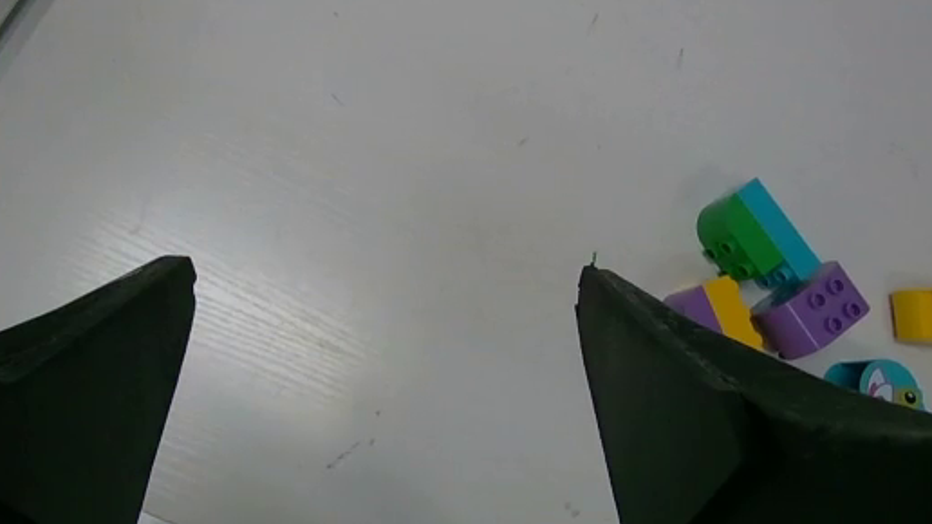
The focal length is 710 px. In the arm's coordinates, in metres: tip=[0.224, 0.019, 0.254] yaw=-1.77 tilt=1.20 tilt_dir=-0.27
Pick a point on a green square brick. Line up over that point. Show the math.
Green square brick: at (737, 243)
Where the gripper would land: (315, 367)
Offset right in the picture ≈ 0.238 m
Offset up in the picture ≈ 0.071 m
Picture right, in the arm's axes = (cos(yaw), sin(yaw)) = (cos(-1.77), sin(-1.77)) = (-0.198, -0.980)
Picture up, in the arm's axes = (-sin(yaw), cos(yaw)) = (0.980, -0.198)
Move = offset right × picture right + offset up × picture up = 0.238 × (-0.198, -0.980) + 0.071 × (0.980, -0.198) = (0.022, -0.247) m
Goal = tip + move = (0.224, 0.019) + (0.022, -0.247) = (0.246, -0.228) m
Length of the move = √(0.022² + (-0.247)²) = 0.248 m
Lined up before moving (within 0.02 m)? 0.248 ≥ 0.02, so no
